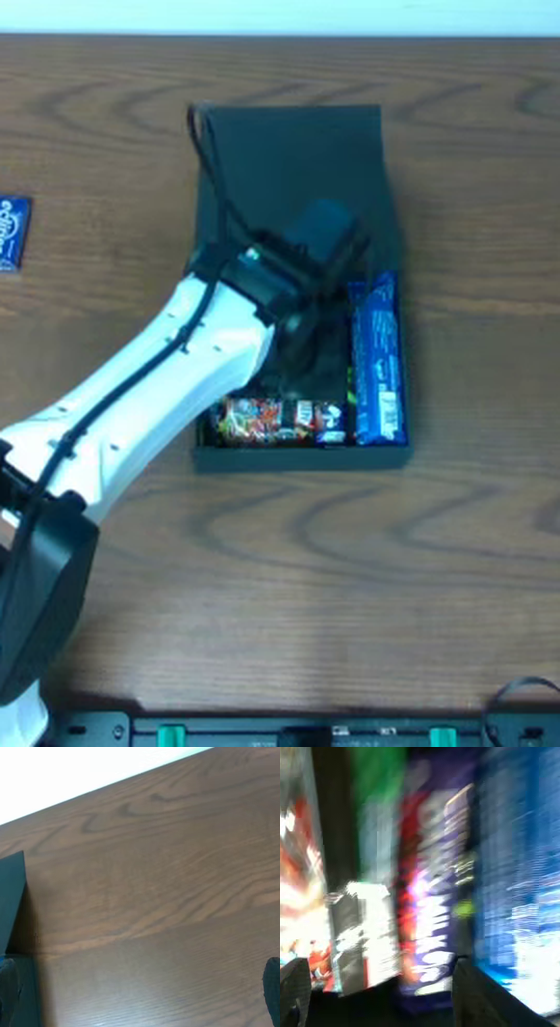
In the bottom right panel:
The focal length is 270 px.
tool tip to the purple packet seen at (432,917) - 4 cm
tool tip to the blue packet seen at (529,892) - 7 cm
